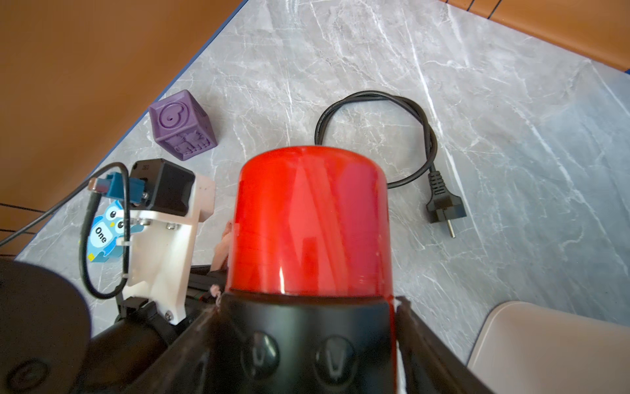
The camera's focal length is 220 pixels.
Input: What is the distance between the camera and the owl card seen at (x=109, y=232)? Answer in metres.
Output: 0.280 m
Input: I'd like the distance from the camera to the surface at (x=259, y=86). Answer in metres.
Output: 0.350 m
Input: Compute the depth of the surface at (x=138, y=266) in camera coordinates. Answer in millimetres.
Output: 130 mm
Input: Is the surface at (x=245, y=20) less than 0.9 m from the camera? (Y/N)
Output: Y
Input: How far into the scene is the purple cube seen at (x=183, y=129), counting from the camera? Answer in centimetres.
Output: 27.5 cm
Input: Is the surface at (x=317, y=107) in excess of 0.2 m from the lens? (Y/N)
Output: Y
